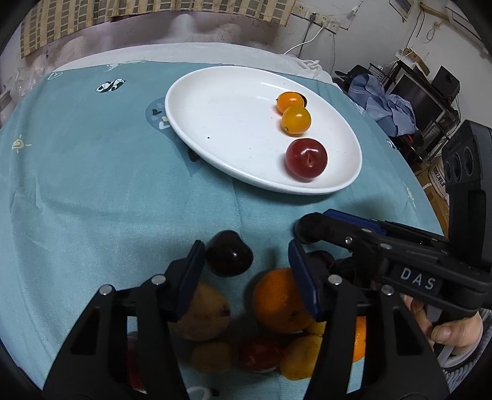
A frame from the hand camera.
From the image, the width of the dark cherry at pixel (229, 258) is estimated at 2.9 cm.
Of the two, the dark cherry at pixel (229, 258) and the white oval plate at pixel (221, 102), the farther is the white oval plate.
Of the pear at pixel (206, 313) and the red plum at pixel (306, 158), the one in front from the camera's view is the pear.
